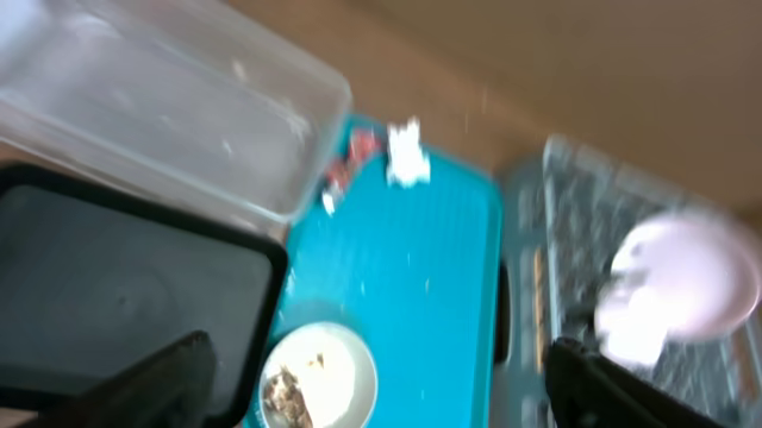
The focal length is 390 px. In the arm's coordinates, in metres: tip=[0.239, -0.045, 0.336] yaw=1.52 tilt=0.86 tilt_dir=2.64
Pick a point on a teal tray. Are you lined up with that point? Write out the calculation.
Teal tray: pixel (395, 260)
Where the gripper would land if it went straight down: (226, 336)
Error right in the picture ≈ 0.198 m
Error up in the picture ≈ 0.095 m
Picture right, in the arm's axes = (cos(yaw), sin(yaw)) = (cos(1.52), sin(1.52)) = (0.051, 0.999)
Picture up, in the arm's axes = (-sin(yaw), cos(yaw)) = (-0.999, 0.051)
Move = error right × picture right + error up × picture up = 0.198 × (0.051, 0.999) + 0.095 × (-0.999, 0.051) = (-0.085, 0.203) m
Goal = tip + move = (0.239, -0.045) + (-0.085, 0.203) = (0.154, 0.158) m
Length of the move = √((-0.085)² + 0.203²) = 0.220 m
Lined up (within 0.02 m)? 0.220 ≥ 0.02, so no
